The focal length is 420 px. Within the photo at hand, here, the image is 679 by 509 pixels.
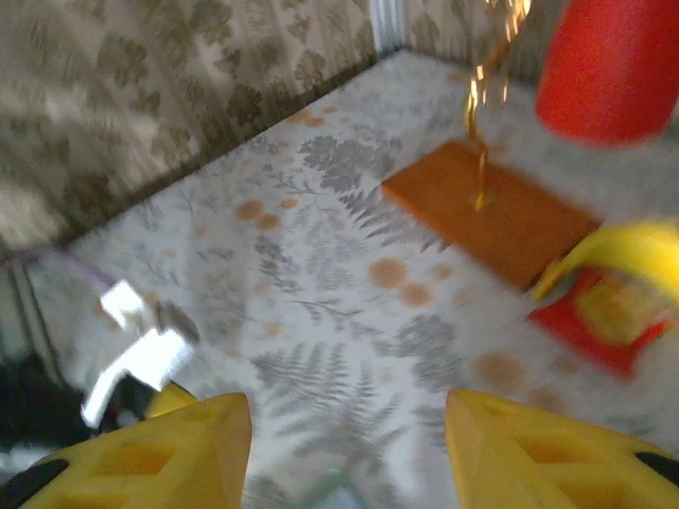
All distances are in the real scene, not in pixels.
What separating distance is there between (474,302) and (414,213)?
0.131m

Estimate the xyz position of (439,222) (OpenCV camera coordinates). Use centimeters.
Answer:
(10.5, -3.5, 44.9)

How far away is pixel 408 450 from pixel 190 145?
575mm

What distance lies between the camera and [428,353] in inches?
14.62

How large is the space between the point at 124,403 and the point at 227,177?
39.9cm

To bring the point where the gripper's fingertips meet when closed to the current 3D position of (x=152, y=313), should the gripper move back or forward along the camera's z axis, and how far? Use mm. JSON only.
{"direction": "forward", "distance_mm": 169}

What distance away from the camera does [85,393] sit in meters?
0.259

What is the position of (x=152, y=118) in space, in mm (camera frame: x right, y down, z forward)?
(-287, -205, 620)

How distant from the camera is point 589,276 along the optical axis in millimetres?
361

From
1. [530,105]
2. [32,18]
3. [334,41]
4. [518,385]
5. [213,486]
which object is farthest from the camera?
[334,41]

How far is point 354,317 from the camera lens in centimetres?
41.0

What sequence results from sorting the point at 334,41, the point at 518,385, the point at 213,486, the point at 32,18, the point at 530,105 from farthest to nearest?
the point at 334,41
the point at 530,105
the point at 32,18
the point at 518,385
the point at 213,486

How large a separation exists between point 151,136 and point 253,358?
1.383 feet

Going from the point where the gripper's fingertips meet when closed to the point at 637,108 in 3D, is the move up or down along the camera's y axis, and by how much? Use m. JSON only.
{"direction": "up", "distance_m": 0.119}

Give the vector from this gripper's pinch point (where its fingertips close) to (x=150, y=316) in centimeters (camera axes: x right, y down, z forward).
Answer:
(-12.3, 0.4, 16.8)

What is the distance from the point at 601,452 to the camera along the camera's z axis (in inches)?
2.49

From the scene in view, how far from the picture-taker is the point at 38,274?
54.1 centimetres

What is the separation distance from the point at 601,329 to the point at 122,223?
1.915ft

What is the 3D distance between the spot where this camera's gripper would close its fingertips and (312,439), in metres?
0.276

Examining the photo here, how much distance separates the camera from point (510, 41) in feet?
1.081

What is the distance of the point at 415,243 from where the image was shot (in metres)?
0.457

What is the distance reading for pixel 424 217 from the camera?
1.512ft

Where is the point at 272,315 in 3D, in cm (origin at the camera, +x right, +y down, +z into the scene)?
(-7.3, 6.4, 43.0)

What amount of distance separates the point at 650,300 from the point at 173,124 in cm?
65.1

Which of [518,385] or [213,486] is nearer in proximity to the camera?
[213,486]

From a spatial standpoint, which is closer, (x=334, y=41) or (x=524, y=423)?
(x=524, y=423)

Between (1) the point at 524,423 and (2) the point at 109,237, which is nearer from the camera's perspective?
(1) the point at 524,423
